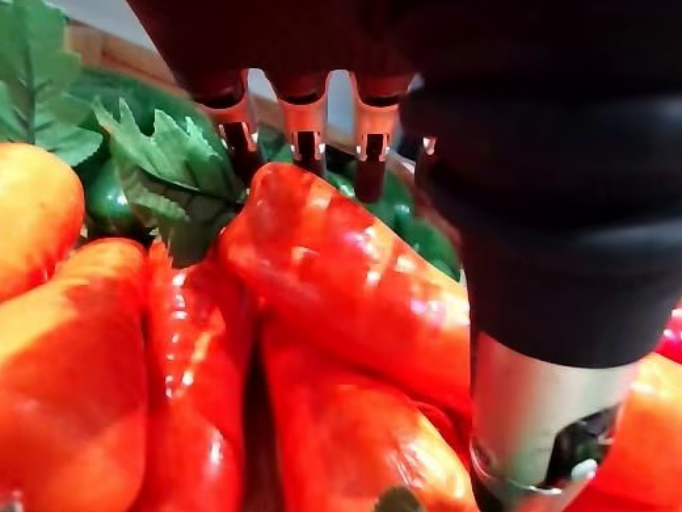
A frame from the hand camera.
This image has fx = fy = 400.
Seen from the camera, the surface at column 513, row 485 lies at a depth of 3.0 inches.
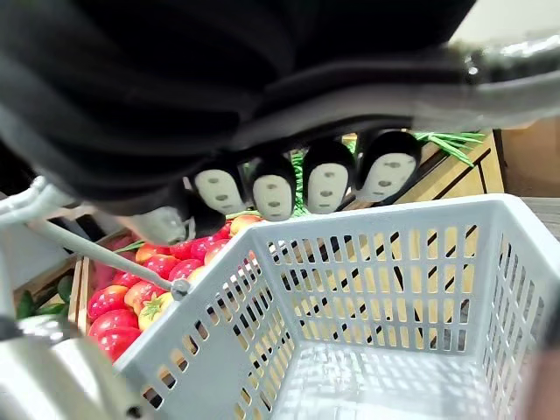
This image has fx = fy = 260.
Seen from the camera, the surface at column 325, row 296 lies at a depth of 12.7 inches.
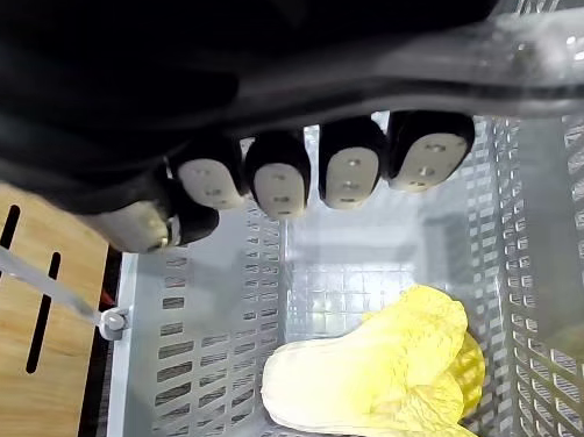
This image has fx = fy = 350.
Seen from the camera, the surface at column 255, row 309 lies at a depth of 12.4 inches.
